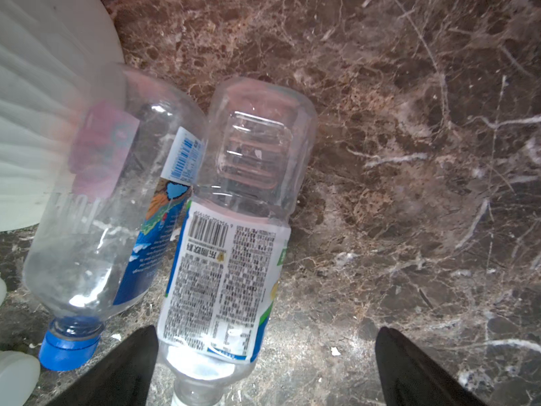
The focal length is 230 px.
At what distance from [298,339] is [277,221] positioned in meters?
0.11

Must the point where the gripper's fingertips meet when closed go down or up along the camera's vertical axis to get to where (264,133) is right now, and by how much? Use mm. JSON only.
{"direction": "up", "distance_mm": 87}

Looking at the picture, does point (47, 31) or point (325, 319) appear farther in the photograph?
point (325, 319)

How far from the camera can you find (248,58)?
0.19m

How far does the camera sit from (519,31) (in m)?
0.18

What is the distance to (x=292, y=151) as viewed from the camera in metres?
0.12

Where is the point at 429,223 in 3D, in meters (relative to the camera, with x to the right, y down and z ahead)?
(0.123, 0.015, 0.178)

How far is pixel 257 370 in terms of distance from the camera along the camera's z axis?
177mm

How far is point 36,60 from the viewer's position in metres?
0.11

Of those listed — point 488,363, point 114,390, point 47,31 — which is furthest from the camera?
point 488,363

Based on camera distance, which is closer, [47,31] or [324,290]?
[47,31]

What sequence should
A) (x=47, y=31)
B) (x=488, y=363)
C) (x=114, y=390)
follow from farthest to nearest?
1. (x=488, y=363)
2. (x=47, y=31)
3. (x=114, y=390)

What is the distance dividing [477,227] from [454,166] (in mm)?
47

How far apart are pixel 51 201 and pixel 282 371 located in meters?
0.19

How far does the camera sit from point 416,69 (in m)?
0.18

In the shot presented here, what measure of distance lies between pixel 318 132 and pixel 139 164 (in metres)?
0.13

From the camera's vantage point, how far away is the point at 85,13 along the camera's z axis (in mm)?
150

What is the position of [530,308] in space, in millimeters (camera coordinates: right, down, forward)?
(196, 74, 174)

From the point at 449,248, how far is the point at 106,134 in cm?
24.6

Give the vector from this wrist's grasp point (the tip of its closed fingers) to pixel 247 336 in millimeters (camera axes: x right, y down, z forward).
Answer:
(-9, 12, 25)

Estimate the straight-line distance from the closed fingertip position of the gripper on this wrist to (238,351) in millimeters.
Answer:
34

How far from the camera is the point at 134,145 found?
0.12 meters

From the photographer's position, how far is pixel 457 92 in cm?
18.2

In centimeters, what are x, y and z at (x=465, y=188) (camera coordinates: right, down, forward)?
(15.0, -1.0, 17.9)

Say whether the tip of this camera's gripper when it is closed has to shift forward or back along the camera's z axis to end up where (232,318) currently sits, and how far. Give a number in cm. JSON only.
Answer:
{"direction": "forward", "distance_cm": 2.4}

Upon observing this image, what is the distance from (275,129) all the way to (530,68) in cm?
21.2

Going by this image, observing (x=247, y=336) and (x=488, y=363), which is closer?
(x=247, y=336)
